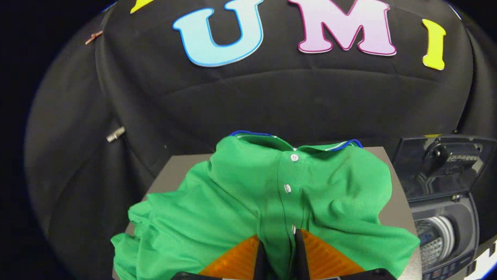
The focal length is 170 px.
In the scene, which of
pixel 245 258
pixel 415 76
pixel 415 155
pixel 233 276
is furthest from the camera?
pixel 415 155

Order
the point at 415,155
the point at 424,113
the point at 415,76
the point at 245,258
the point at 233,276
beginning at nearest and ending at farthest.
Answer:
the point at 233,276 → the point at 245,258 → the point at 415,76 → the point at 424,113 → the point at 415,155

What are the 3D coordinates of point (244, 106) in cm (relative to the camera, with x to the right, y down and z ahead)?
(-1.8, -15.3, 67.9)

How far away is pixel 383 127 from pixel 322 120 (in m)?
0.300

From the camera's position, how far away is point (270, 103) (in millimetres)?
652

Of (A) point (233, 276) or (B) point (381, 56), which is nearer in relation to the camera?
(A) point (233, 276)

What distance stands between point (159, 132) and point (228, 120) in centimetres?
40.7

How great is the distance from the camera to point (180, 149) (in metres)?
0.887

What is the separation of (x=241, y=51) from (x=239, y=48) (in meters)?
0.018

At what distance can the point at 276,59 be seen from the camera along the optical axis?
0.543 meters

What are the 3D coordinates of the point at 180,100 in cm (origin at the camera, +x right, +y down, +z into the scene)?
(-30.5, -20.1, 70.1)

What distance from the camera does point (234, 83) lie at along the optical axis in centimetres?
62.5

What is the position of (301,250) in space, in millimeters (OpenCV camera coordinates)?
(33, 87, 93)

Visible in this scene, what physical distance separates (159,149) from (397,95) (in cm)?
121.2

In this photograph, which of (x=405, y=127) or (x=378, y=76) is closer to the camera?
(x=378, y=76)

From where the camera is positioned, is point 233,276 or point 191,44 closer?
point 233,276

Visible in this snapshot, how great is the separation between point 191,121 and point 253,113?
0.292 meters

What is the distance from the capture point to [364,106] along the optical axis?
1.869 ft

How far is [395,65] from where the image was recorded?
426mm

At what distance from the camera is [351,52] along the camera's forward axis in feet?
1.501

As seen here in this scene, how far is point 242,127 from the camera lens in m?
0.743

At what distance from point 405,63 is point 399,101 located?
20.8 cm

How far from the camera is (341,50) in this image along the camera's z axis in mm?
464
